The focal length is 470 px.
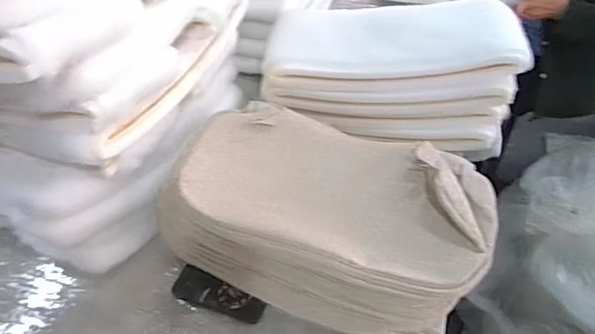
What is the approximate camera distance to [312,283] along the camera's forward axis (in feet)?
2.181

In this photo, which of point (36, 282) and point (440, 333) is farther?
point (36, 282)

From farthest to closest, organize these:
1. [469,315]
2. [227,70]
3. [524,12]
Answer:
[469,315], [524,12], [227,70]

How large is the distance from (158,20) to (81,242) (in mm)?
376

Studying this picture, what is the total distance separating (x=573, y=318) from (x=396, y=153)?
2.095ft

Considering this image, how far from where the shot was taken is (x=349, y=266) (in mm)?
618

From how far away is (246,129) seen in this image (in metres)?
0.791

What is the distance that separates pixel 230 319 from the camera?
77.4 centimetres

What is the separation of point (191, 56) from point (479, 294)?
3.346 feet

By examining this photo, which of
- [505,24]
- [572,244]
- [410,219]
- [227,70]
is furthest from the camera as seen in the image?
[572,244]

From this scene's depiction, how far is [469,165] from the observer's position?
69.8 centimetres

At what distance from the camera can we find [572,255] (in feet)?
3.315

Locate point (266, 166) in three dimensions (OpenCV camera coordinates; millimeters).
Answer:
(-50, -1, 763)

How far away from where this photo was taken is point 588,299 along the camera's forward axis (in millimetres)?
977

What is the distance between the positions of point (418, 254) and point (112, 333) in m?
0.514

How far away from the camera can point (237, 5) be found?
2.824 ft

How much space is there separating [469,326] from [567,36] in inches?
34.30

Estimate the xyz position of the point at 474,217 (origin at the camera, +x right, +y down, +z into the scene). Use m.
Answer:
(0.248, 0.071, 0.659)

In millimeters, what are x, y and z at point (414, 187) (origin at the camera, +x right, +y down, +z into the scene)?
(176, 31, 707)

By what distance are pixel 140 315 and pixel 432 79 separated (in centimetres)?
65.2

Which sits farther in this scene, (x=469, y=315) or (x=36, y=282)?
(x=469, y=315)

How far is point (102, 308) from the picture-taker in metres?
0.809
